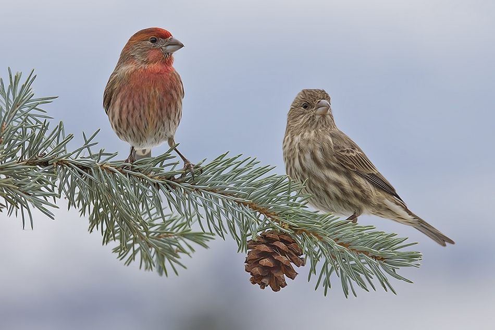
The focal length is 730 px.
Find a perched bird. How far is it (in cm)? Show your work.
Position in the image: (341, 167)
Opposite edges: (287, 115), (444, 245)
Size in pixels = sqrt((444 - 287)**2 + (245 - 115)**2) = 204 px
Actual size ~ 14.4 cm
Distance from the camera = focal length * actual size / size in pixels = 730 * 14.4 / 204 = 51.5 cm
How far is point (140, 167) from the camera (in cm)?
36.6
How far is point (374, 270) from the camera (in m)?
0.368
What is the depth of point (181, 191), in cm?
37.1
